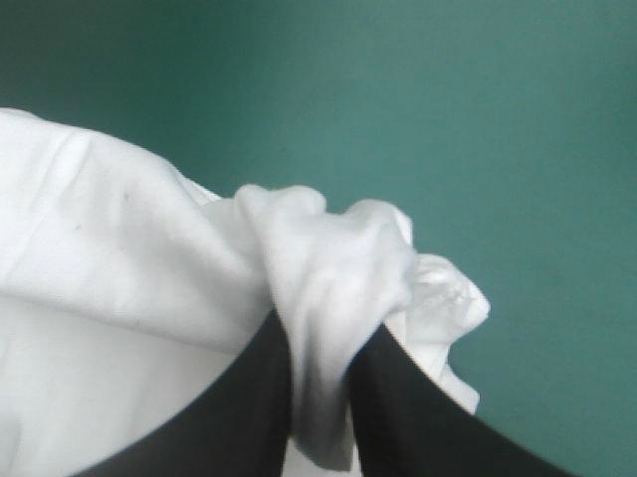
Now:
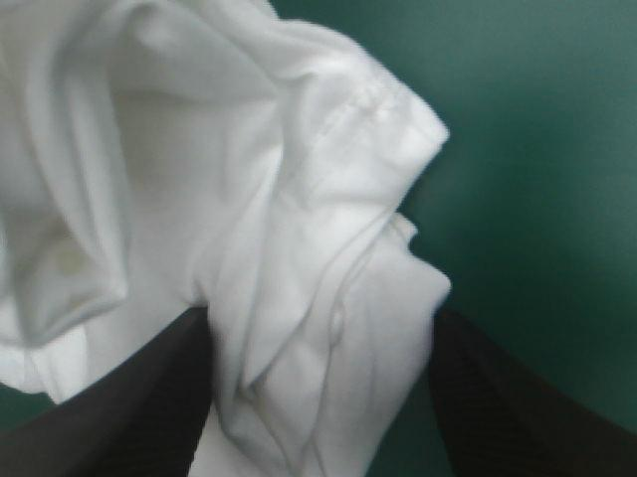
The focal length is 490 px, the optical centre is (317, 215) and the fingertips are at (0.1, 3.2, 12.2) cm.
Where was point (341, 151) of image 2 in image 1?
[428, 317]
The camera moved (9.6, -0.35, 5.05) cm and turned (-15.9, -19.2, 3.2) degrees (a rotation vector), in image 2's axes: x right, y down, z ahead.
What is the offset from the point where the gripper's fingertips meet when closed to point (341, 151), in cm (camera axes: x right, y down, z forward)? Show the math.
In image 1: (428, 317)
Lens distortion: small
With the camera's turn undone = (428, 317) rotated by (15.9, 19.2, -3.2) degrees = (622, 171)
Parallax in x = 622 - 341 = 281 px
Pixels from centre = 622 - 317 = 305 px
Depth = (focal length · move right - pixels from centre · move ahead) / parallax = (490 · 9.6 - 305 · 5.05) / 281 = (4704 - 1540.25) / 281 = 3163.75 / 281 = 11.3 cm
Right of the camera = (x - centre x) · depth / focal length = (341 - 317) · 11.3 / 490 = 0.6 cm
Down from the camera = (y - centre y) · depth / focal length = (151 - 215) · 11.3 / 490 = -1.5 cm
Offset = (right, down, depth) - fingertips = (0.6, -1.5, 11.3) - (0.1, 3.2, 12.2) = (0.5, -4.7, -0.9) cm
Between the fingers? no
